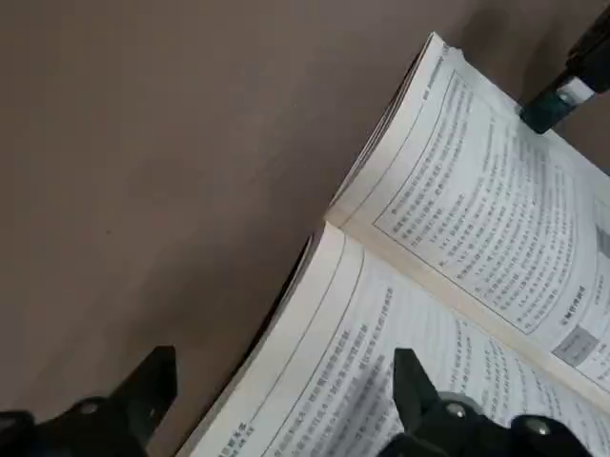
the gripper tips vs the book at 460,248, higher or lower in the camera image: lower
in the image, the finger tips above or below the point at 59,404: above
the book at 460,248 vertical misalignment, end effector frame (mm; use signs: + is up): +36
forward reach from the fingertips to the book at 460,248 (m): 0.054
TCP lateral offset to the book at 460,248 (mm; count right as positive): +92
